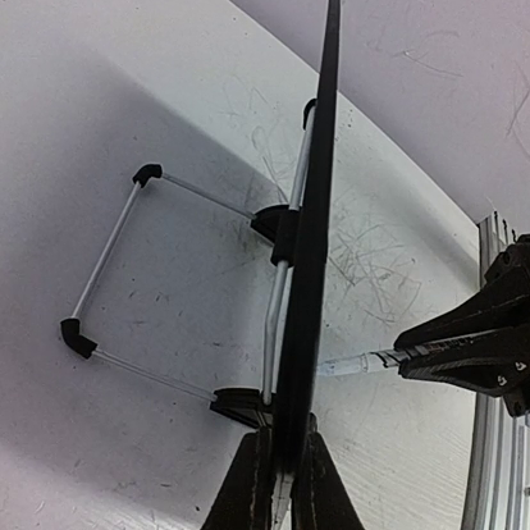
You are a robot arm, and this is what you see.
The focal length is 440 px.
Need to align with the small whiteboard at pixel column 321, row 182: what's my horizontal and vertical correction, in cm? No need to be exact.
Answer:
Move the gripper 1 centimeter right and 5 centimeters up.
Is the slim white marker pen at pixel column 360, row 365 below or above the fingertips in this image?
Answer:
In the image, the slim white marker pen at pixel column 360, row 365 is above the fingertips.
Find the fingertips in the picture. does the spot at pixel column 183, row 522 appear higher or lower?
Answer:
In the picture, the spot at pixel column 183, row 522 appears lower than the fingertips.
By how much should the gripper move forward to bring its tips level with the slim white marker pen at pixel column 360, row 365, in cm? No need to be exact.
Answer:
Close to 10 centimeters.
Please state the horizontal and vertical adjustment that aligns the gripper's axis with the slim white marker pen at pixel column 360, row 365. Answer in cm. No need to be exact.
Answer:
To center the slim white marker pen at pixel column 360, row 365 on the tool axis, the gripper moves 4 centimeters right and 7 centimeters down.
